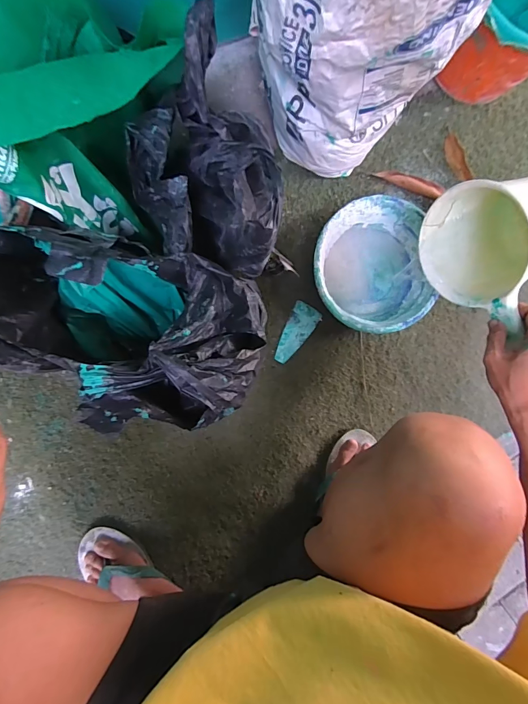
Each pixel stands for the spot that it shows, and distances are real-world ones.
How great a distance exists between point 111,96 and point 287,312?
0.371 meters

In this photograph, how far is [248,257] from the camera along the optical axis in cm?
38.0

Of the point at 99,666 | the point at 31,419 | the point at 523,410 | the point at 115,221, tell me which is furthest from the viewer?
the point at 31,419

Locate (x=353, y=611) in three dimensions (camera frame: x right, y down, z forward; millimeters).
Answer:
(59, 172, 221)

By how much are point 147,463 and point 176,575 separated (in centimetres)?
21.1

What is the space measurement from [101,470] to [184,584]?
249 mm

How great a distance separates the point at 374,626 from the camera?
8.15 inches

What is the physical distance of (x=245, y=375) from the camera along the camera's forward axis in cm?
35.7

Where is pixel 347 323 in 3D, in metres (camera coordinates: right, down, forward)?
(0.127, -0.041, 0.548)

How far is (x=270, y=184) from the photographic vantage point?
1.095ft

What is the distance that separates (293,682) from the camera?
0.673 feet

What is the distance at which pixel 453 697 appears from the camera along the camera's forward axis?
6.52 inches

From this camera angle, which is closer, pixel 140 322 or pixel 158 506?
pixel 140 322

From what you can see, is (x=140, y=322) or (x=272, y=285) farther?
(x=272, y=285)

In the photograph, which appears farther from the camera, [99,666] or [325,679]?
[99,666]

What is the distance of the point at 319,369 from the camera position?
0.604 metres

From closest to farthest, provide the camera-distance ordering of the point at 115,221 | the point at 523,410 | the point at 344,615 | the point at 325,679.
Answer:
1. the point at 325,679
2. the point at 344,615
3. the point at 523,410
4. the point at 115,221

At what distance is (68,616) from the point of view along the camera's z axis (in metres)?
0.302

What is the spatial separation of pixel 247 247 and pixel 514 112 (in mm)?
614

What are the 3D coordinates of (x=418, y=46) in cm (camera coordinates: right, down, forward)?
(14.0, -27.7, 35.1)

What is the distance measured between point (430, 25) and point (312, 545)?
487 millimetres

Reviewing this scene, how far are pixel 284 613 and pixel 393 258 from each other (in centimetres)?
55.0

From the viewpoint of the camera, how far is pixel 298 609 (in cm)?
23.9
